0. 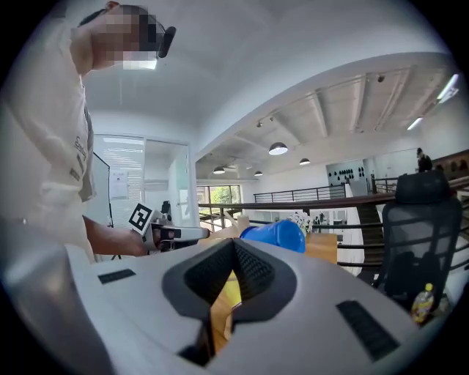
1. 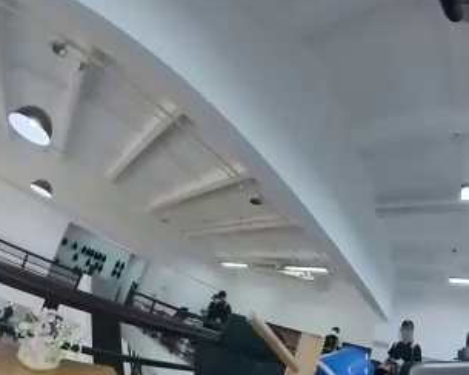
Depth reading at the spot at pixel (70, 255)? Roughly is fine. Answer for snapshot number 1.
6.5 metres
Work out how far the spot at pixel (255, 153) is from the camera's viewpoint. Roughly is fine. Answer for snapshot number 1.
1.7 metres
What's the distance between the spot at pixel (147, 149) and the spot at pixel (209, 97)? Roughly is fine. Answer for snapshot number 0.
1.9 metres
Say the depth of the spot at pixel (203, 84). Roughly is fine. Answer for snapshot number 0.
2.0 metres
